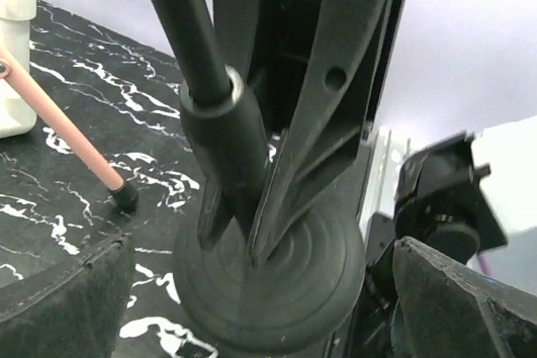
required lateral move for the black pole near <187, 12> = left
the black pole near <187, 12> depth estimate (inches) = 3.8
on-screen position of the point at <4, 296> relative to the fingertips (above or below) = below
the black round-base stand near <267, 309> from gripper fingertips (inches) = 3.4
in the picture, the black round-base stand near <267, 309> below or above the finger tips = below
